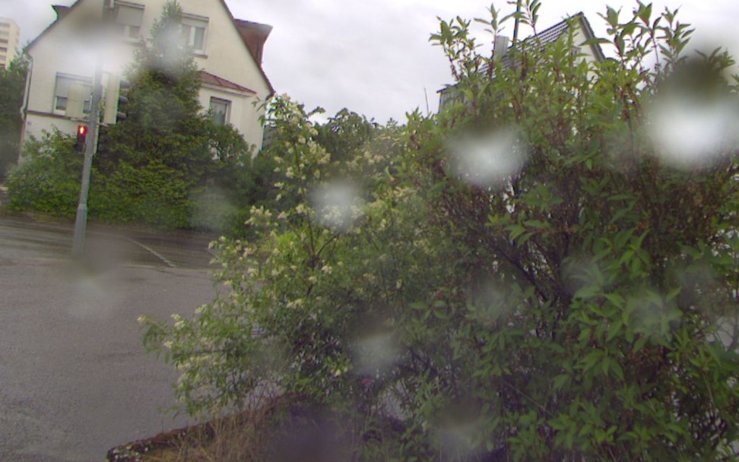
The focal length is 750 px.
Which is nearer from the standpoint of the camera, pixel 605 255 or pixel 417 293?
pixel 605 255

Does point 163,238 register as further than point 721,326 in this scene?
Yes

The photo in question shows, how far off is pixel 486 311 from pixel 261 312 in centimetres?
635

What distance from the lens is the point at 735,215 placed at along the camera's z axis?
1901mm

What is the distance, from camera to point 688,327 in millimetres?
1978

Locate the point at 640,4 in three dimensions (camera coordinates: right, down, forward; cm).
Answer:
(76, -61, 205)

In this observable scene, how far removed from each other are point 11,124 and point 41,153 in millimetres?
4323

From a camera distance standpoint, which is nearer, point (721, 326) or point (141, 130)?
point (721, 326)

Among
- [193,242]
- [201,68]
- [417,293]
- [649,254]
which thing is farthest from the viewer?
[201,68]

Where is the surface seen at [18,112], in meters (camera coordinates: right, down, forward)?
(-13.88, -4.53, 30.44)

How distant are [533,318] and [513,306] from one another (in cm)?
10

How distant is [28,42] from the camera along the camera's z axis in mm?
32241

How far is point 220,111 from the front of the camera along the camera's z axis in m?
28.3

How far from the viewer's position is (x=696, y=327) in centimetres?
201

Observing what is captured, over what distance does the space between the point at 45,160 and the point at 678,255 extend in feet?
83.1

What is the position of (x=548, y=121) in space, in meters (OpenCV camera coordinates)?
(0.53, -0.31, 2.20)

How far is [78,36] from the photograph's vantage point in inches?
1059

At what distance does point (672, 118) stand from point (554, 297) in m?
0.77

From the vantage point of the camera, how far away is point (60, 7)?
30.3 m

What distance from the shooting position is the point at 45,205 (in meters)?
24.0

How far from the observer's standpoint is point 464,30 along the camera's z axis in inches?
100

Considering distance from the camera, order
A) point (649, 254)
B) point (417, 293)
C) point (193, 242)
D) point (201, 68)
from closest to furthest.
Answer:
point (649, 254), point (417, 293), point (193, 242), point (201, 68)

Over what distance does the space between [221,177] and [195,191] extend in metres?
1.23
